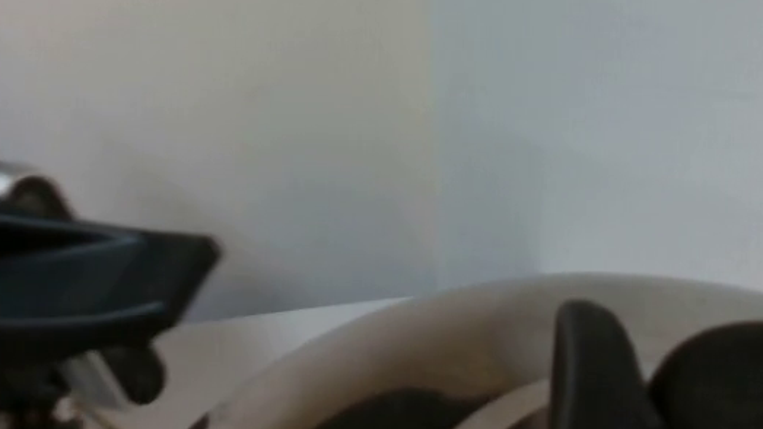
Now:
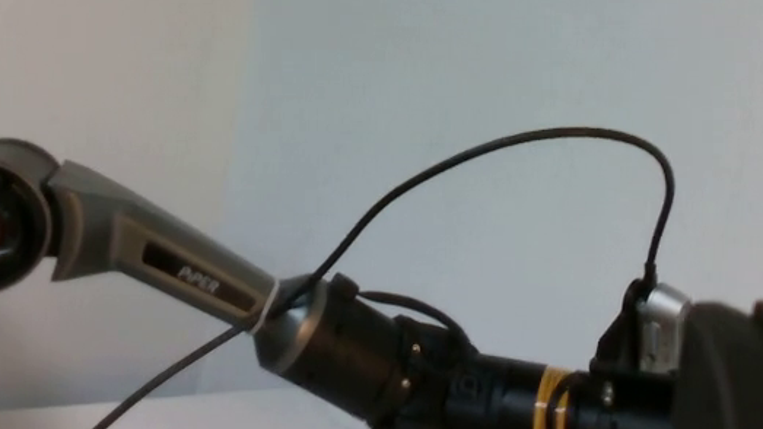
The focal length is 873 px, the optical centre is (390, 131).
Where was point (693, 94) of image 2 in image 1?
out of view
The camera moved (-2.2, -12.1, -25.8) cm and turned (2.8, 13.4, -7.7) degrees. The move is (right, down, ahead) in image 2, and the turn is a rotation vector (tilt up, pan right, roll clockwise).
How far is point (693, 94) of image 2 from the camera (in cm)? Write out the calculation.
Same point in image 1: out of view, so can't triangulate
Depth by eye ≈ 78.3 cm
